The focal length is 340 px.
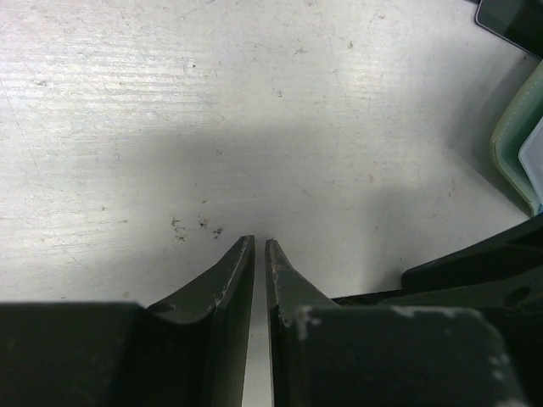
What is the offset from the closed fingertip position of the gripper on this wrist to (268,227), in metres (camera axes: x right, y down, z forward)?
(0.004, -0.008, 0.004)

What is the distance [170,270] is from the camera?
144 mm

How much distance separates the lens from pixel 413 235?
0.180 meters

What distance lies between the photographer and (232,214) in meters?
0.147

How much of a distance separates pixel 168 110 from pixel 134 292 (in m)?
0.077

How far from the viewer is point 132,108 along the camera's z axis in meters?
0.127

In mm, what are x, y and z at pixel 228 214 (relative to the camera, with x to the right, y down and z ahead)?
(-18, 3, 147)

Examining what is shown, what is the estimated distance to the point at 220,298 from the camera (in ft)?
0.270

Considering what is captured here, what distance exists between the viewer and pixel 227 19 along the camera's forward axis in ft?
0.427

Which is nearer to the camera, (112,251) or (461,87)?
(112,251)

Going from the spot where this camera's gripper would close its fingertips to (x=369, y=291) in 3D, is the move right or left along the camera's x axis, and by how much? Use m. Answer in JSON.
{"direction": "right", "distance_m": 0.059}

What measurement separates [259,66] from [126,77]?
0.052 metres

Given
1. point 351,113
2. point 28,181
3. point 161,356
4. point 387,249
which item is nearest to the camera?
point 161,356

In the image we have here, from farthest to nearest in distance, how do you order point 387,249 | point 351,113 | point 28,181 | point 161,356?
point 387,249, point 351,113, point 28,181, point 161,356

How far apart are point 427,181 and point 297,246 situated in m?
0.079

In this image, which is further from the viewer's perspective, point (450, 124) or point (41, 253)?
point (450, 124)

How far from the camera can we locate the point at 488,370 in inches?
1.18

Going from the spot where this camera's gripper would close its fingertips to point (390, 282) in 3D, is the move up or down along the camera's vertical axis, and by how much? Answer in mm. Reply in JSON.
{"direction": "down", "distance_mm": 24}

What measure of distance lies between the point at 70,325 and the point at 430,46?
0.183 m

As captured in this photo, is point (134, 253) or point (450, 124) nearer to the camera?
point (134, 253)

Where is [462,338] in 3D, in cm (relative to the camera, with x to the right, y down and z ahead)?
(1.9, 1.3, 3.2)

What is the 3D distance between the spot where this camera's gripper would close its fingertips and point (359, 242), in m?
0.055

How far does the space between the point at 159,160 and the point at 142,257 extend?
0.135ft

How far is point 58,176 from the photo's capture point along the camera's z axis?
0.124 m

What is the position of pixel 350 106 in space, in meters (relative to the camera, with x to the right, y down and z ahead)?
(0.037, -0.046, 0.153)

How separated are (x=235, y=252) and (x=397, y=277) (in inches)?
4.12

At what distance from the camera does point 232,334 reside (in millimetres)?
93
